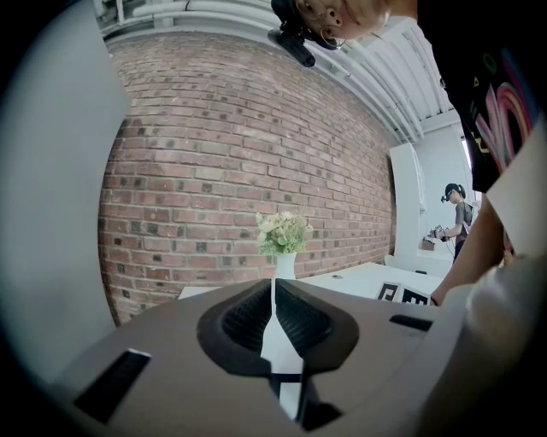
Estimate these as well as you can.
depth of the spot at pixel (314, 121) relative to the spot at pixel (173, 241), how much more
Measure in inches. Round it.
12 inches

is the spot at pixel (350, 291) further away than 11 inches from cam
(Y/N)
Y

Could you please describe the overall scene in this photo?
This is a wide fisheye view of a bright indoor room, with gripper fingers in the foreground and a flower arrangement standing in front of brickwork. A person leans in close at the upper right, and another person wearing dark headgear stands farther back on the right. White pipes and beams run along the ceiling.

distance from camera to the spot at pixel (161, 257)? Measure in inches. Round it.
16 inches

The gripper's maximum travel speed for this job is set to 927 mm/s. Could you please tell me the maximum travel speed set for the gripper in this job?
The gripper's maximum travel speed is set to 927 mm/s.

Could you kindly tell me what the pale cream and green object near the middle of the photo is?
A bunch of flowers.

Estimate the camera's range to the brick wall near (230, 154). Measure in inches. Round it.
21 inches

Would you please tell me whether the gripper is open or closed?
Slightly open.

